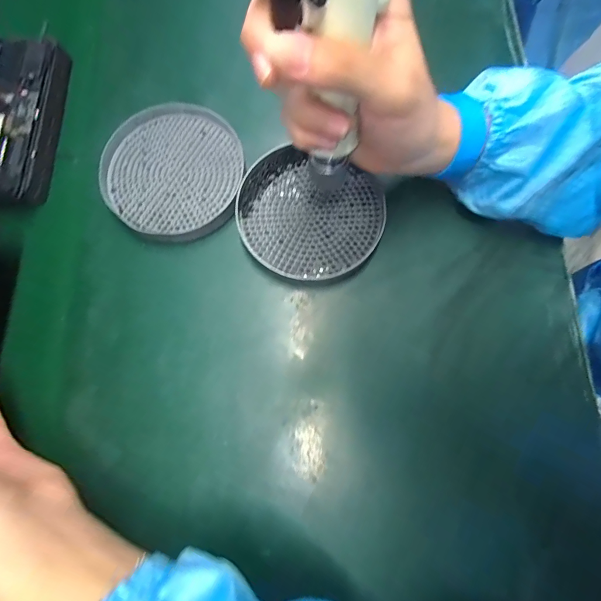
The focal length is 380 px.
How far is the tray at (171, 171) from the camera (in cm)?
31.6
